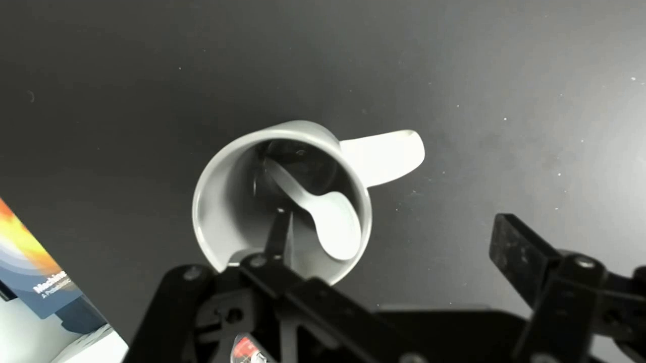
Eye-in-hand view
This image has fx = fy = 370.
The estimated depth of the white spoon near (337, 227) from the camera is 7.3 in.
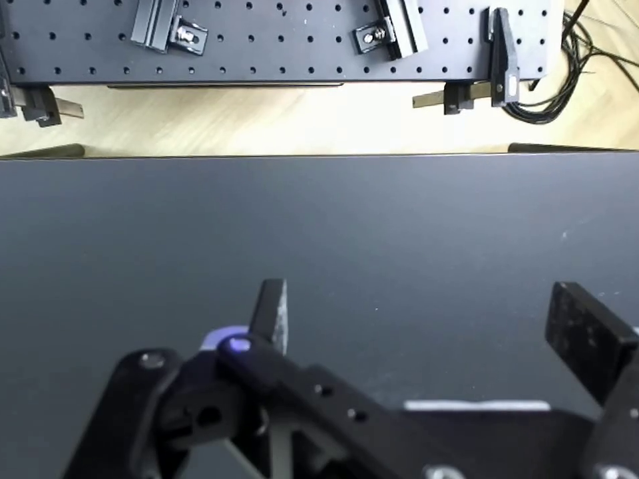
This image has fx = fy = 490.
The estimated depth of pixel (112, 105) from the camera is 49.0 in.
